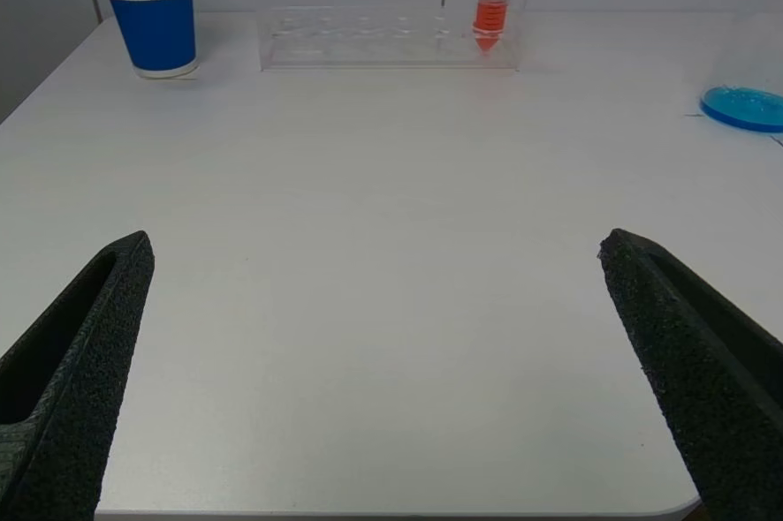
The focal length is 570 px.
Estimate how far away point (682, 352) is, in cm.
9.2
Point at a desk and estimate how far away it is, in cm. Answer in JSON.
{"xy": [342, 240], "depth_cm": 33.4}
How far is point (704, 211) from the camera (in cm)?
35.3
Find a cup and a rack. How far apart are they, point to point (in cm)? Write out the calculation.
Cup: at (155, 16), depth ≈ 48.1 cm
Rack: at (386, 16), depth ≈ 51.4 cm
Difference in the image plane ≈ 20.0 cm
Depth difference = 51.4 − 48.1 = 3.3 cm
Straight-line distance = √(difference in the image plane² + depth difference²) = √(20.0² + 3.3²) = 20.3 cm
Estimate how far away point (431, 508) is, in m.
0.212
